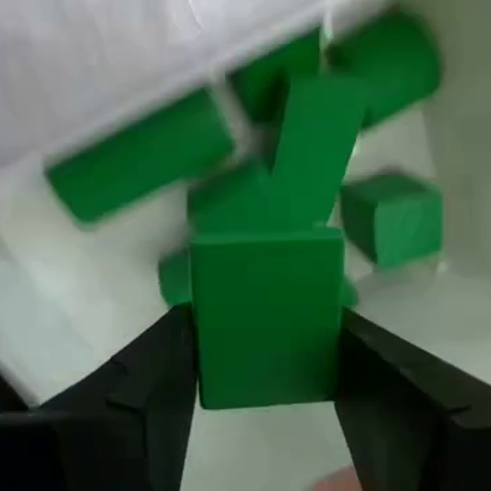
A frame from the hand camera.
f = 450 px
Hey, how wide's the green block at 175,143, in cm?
2.2
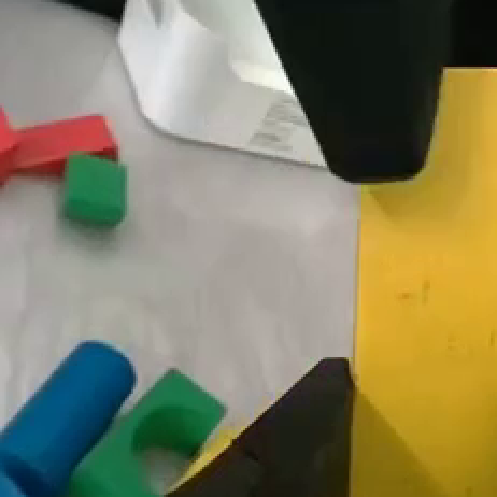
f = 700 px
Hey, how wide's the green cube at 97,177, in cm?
2.9
